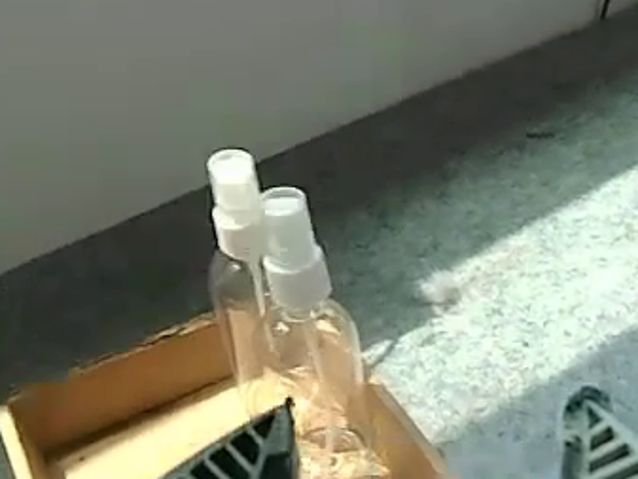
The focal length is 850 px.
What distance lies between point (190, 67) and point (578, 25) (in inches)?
13.60

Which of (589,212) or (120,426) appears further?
(589,212)

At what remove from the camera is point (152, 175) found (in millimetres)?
539

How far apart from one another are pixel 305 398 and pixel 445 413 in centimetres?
7.9

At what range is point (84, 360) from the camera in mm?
452

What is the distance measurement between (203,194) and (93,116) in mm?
89

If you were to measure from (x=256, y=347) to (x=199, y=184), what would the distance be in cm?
21.5

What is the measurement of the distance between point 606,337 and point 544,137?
0.18 metres

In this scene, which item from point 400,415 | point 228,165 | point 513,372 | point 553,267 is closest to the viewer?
point 228,165

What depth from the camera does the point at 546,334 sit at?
0.44 meters

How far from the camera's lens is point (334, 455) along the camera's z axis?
38.9cm

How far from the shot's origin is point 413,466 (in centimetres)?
35.1

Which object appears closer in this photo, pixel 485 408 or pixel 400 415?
pixel 400 415

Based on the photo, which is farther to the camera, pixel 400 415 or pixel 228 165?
pixel 400 415

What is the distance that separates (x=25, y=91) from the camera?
46.9 cm

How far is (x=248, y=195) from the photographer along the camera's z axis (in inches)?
13.11

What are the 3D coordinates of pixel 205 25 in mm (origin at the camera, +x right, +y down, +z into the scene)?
(-66, -125, 510)

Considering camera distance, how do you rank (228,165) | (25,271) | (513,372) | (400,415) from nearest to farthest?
1. (228,165)
2. (400,415)
3. (513,372)
4. (25,271)

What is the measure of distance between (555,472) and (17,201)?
32.9 cm

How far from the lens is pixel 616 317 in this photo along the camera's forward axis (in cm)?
44.1

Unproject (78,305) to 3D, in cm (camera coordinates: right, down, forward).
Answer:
(-13.6, 3.8, 48.4)

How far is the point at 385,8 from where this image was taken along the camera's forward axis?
1.900ft

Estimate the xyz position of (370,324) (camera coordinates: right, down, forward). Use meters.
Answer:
(0.027, 0.045, 0.452)
